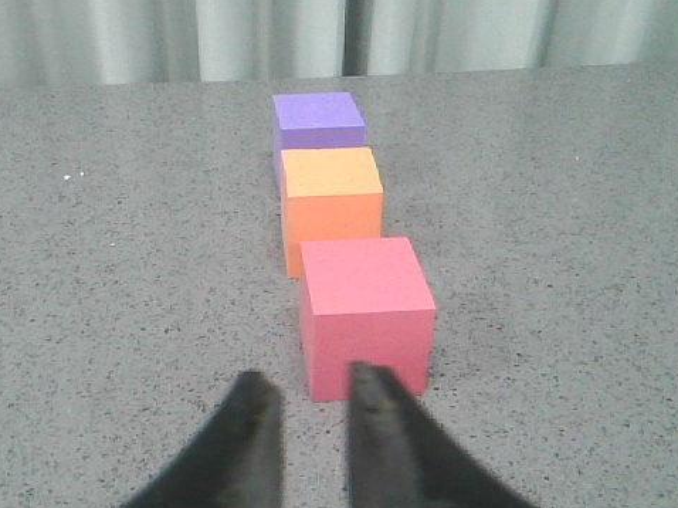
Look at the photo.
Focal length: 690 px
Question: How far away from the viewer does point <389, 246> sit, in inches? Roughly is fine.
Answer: 15

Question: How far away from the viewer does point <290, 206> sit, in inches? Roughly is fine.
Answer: 16

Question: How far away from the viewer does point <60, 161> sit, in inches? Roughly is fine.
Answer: 22

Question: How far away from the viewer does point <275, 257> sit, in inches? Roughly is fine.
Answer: 18

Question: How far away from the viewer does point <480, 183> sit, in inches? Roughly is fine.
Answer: 22

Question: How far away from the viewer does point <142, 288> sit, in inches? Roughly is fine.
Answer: 17

